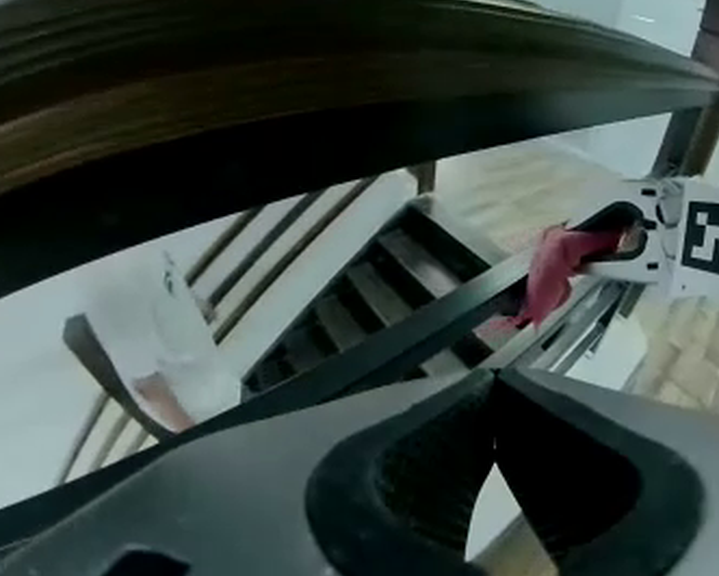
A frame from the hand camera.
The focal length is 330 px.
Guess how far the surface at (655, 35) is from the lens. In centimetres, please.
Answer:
About 134.3 cm.
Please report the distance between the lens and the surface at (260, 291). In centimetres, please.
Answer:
The camera is 203.1 cm from the surface at (260, 291).
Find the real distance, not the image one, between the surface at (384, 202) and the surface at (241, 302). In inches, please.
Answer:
Approximately 40.1 in.
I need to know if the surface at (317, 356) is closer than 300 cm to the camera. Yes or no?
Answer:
yes
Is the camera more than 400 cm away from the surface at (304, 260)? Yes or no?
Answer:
no
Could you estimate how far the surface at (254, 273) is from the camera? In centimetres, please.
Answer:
195.1 cm.
